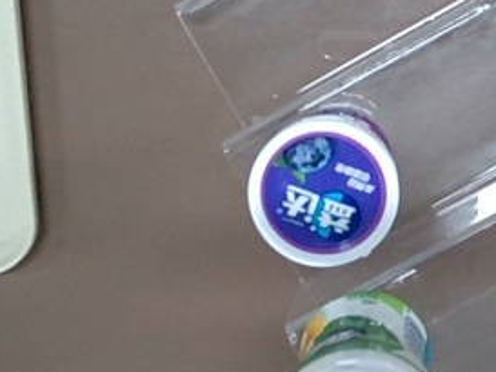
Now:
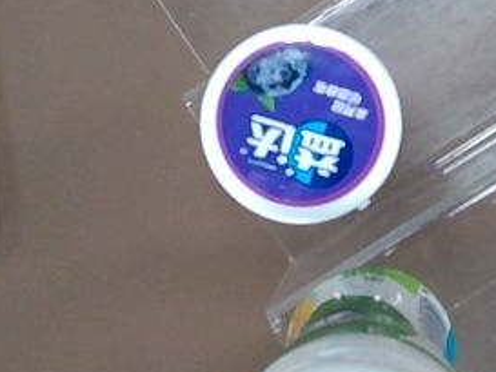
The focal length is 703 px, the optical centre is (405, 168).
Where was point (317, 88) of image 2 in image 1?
[337, 168]
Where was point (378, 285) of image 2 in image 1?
[374, 307]
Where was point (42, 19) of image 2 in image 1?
[97, 57]
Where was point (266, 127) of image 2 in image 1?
[297, 195]
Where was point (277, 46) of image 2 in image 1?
[309, 135]
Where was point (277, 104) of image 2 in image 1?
[307, 178]
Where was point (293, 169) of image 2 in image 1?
[316, 226]
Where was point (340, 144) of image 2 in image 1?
[352, 210]
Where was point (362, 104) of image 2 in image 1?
[370, 181]
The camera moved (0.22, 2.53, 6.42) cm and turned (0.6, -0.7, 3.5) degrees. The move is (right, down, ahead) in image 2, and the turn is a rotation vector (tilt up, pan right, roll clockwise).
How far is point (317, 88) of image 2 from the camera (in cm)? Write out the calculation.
Same point in image 1: (337, 168)
Lens distortion: small
With the camera's turn undone = (337, 168) rotated by (-0.6, 0.7, -3.5) degrees = (346, 179)
Parallax in y = 179 - 88 = 91 px
Pixels from centre = 179 - 168 = 11 px
Depth = (focal length * move down - pixels from centre * move ahead) / parallax = (703 * 2.53 - 11 * 6.42) / 91 = (1778.59 - 70.62) / 91 = 1707.97 / 91 = 18.8 cm
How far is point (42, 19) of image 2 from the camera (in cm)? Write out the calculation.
Same point in image 1: (97, 57)
Lens distortion: small
With the camera's turn undone = (97, 57) rotated by (-0.6, 0.7, -3.5) degrees = (102, 84)
Parallax in y = 84 - 19 = 65 px
Pixels from centre = 84 - 168 = -84 px
Depth = (focal length * move down - pixels from centre * move ahead) / parallax = (703 * 2.53 - (-84) * 6.42) / 65 = (1778.59 - (-539.28)) / 65 = 2317.87 / 65 = 35.7 cm
